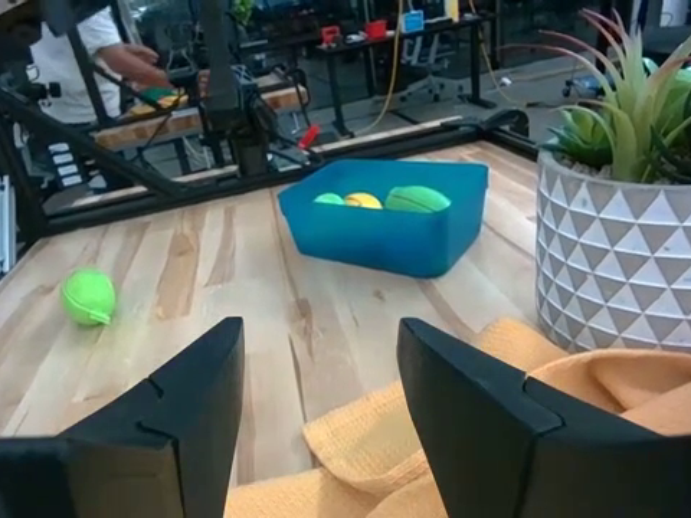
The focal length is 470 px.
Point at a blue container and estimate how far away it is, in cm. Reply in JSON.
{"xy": [411, 243], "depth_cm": 40.7}
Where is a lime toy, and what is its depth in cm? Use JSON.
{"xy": [87, 294], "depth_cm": 45.5}
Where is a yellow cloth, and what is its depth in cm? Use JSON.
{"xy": [683, 394], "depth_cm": 22.7}
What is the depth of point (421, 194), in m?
0.428
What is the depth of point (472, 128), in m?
0.748
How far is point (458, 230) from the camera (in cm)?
41.5
